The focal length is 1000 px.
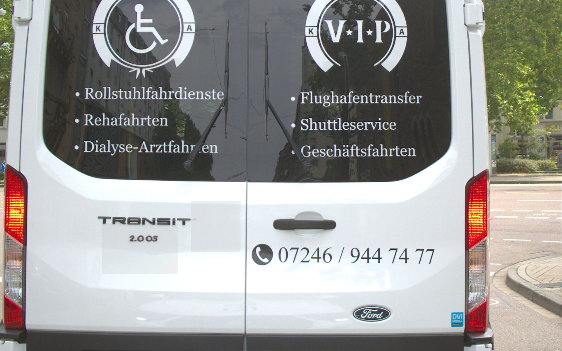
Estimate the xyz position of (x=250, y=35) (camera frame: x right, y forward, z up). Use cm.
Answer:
(-11, 378, 51)

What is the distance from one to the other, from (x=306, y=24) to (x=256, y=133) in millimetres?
453

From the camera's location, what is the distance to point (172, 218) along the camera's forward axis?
12.4 ft

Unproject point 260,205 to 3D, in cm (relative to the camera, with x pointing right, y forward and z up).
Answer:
(-7, 378, -13)

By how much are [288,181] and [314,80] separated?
401 mm

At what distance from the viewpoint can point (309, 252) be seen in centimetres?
377

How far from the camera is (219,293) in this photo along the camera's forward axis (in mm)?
3726

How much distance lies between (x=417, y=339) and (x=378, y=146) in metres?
0.74

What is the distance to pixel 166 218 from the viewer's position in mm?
3763

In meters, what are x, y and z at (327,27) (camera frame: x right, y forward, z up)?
(0.18, 3.80, 0.55)

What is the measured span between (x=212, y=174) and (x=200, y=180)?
0.05 meters

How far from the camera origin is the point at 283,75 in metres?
3.77

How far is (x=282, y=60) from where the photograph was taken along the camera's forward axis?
12.5 feet

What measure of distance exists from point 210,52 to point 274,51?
25cm

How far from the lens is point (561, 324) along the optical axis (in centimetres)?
920

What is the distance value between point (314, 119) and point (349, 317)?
2.45ft

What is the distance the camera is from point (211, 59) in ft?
12.8

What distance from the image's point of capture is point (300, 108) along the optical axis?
367 centimetres
